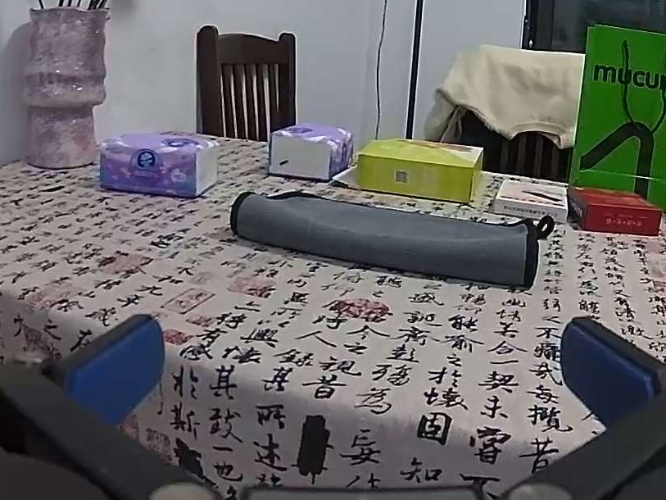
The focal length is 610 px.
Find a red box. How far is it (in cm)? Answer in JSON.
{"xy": [600, 209], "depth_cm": 71.9}
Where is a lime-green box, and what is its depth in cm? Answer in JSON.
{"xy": [391, 165], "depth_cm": 83.6}
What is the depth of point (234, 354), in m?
0.367
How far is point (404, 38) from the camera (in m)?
2.173
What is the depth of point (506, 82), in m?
1.713
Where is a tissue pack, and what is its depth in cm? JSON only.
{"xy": [173, 165], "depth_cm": 71.6}
